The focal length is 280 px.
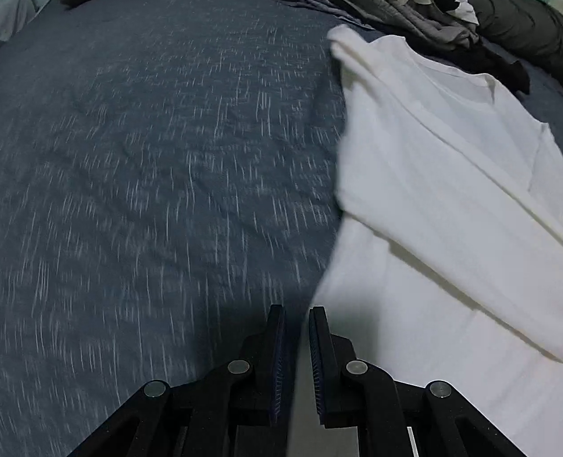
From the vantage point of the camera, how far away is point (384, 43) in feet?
0.87

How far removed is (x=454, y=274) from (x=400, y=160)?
85mm

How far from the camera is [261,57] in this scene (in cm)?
22.9

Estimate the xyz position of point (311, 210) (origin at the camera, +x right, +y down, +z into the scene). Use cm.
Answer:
(1.7, -1.0, 15.5)

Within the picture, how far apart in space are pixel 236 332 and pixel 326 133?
0.14m

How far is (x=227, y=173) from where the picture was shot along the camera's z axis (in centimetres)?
15.9

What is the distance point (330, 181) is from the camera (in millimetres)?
166

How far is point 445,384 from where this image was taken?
0.06m

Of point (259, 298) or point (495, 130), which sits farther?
point (495, 130)

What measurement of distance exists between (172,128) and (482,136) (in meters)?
0.28

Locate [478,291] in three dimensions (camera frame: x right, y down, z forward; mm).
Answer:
(123, 38, 138)

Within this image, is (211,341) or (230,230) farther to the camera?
(230,230)

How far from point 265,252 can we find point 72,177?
14.4 cm

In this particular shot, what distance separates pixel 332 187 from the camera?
0.16m

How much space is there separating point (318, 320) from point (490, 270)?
134 millimetres

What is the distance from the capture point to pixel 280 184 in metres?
0.16

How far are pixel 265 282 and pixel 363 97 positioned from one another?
0.546 ft

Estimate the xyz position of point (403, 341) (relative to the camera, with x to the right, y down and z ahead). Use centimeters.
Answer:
(6.2, 5.8, 12.4)

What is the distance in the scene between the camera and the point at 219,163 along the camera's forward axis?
163 mm

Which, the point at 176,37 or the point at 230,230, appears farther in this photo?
the point at 176,37

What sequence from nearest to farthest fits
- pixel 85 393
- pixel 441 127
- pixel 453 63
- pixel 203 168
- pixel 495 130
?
pixel 85 393 < pixel 203 168 < pixel 441 127 < pixel 495 130 < pixel 453 63

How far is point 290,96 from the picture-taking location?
0.660 feet

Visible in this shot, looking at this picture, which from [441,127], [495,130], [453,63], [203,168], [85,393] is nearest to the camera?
[85,393]
